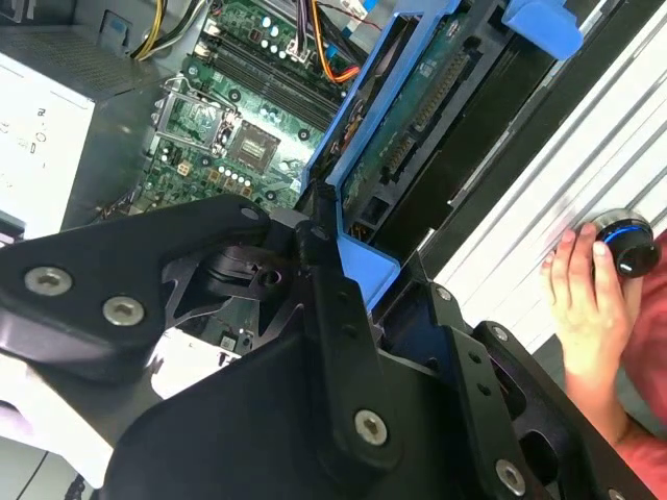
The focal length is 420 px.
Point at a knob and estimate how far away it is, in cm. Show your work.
Position in the image: (625, 245)
Edge pixels: (609, 210), (648, 271)
Apparent span = sqrt((648 - 609)^2 + (271 - 210)^2) = 72 px
Actual span ≈ 7.6 cm
Depth = focal length * actual span / apparent span = 420 * 7.6 / 72 = 44.3 cm
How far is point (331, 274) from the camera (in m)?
0.094
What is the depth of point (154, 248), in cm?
8.1
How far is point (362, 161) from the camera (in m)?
0.144
